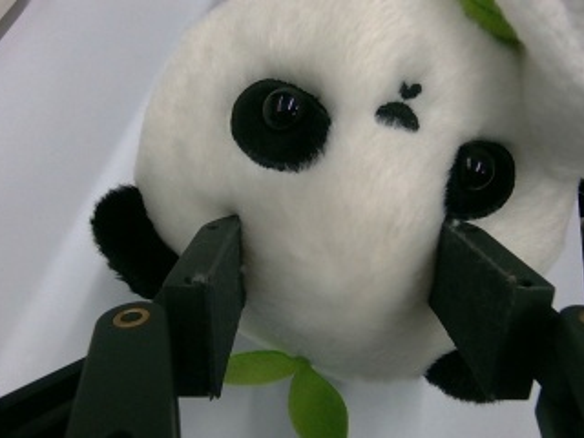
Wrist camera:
How far back from the lens is the surface at (x=555, y=203)? -> approximately 9.1 cm
Which one is closer to the lens, the surface at (x=502, y=179) or the surface at (x=48, y=59), in this image? -> the surface at (x=502, y=179)
Next: the surface at (x=104, y=93) or the surface at (x=354, y=50), which is closer to the camera? -> the surface at (x=354, y=50)
